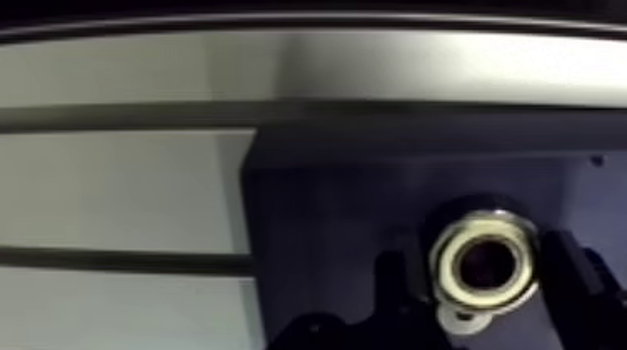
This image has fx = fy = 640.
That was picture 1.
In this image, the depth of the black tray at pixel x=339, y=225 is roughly 0.183 m.
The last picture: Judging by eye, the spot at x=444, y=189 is 0.175 m from the camera.
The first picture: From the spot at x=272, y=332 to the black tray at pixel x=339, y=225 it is 0.036 m.
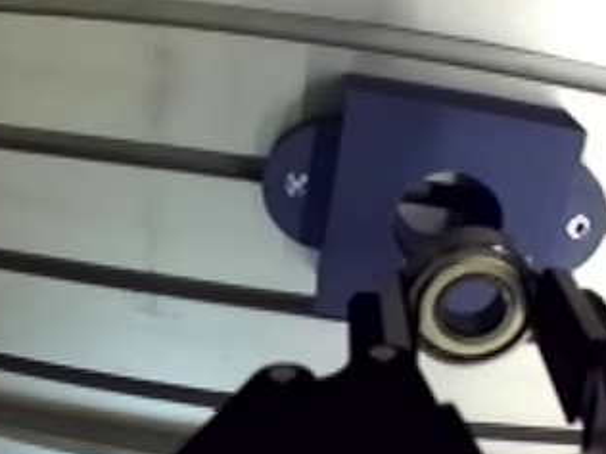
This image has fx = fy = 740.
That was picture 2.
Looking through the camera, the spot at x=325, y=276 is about 0.236 m away.
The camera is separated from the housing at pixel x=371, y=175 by 0.221 m.
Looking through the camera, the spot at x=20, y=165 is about 0.253 m away.
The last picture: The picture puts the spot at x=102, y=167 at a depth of 0.252 m.
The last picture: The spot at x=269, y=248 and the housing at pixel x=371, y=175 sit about 0.056 m from each other.
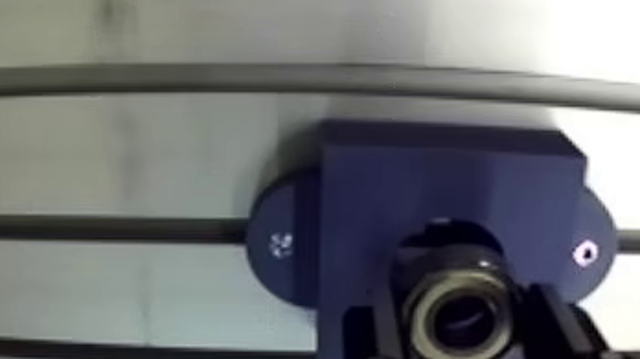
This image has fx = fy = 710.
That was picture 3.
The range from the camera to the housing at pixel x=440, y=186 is 0.191 m.
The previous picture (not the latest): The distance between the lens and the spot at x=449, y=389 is 0.283 m.
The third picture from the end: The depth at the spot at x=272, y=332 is 0.172 m.
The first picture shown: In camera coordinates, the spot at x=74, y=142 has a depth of 0.185 m.
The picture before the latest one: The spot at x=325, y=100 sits 0.238 m from the camera.
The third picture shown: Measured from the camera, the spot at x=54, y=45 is 0.201 m away.
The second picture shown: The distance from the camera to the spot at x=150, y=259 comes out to 0.266 m.
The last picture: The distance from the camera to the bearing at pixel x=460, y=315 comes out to 0.176 m.
